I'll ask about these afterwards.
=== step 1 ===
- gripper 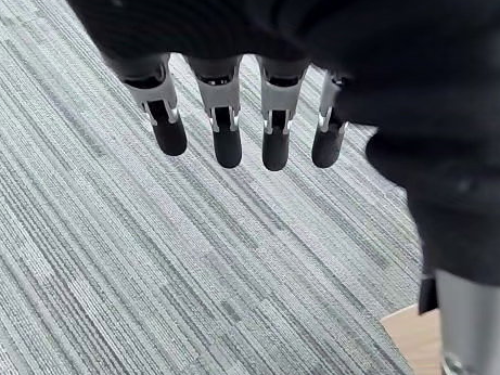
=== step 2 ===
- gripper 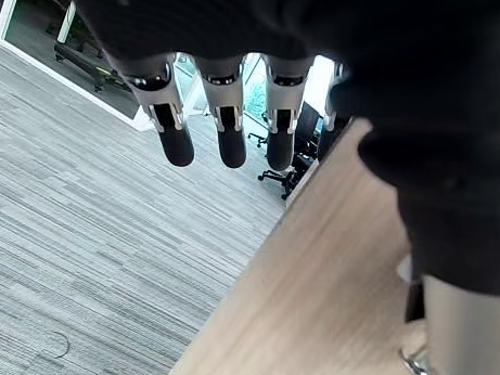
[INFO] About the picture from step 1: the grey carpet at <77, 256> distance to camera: 602 millimetres
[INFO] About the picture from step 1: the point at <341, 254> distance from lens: 697 millimetres
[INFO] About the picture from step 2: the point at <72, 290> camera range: 1025 millimetres
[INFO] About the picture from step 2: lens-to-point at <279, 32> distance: 70 millimetres
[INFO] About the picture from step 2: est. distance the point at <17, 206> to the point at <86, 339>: 616 millimetres
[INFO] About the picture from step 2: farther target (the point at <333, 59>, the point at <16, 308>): The point at <16, 308>
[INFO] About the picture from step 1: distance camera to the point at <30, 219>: 626 millimetres
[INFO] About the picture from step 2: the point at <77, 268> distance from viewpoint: 1116 millimetres
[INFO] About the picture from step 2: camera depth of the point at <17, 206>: 1240 millimetres
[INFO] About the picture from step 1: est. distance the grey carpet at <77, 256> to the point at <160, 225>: 151 millimetres
